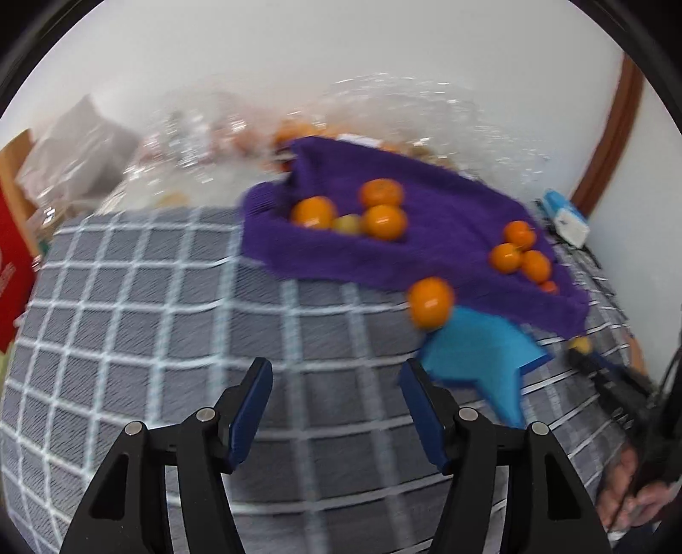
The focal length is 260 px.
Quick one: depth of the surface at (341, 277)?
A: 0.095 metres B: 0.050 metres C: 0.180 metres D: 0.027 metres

C: 0.180 metres

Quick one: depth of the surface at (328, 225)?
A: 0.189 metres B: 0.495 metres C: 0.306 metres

A: 0.189 metres

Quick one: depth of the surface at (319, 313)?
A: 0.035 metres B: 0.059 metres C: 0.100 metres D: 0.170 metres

D: 0.170 metres

